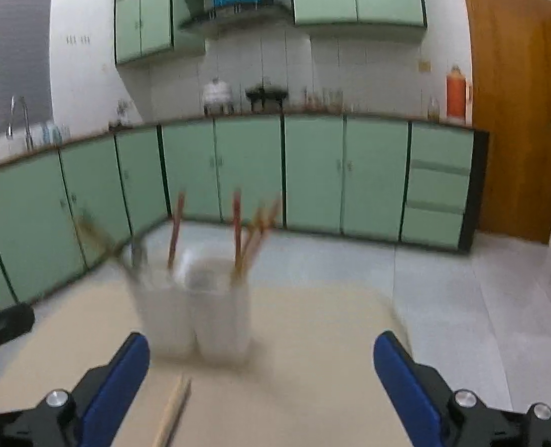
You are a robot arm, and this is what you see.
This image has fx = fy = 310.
[INFO] camera-to-point (65, 252) distance: 1.38 m
[INFO] depth gap point (327, 243) vs point (306, 373): 1.51 m
[INFO] estimated depth of point (244, 138): 1.86 m
[INFO] point (13, 144) z distance from camera: 1.37 m
[INFO] point (327, 167) depth from viewpoint: 1.75 m
[INFO] point (273, 145) to point (306, 373) dist: 1.62 m
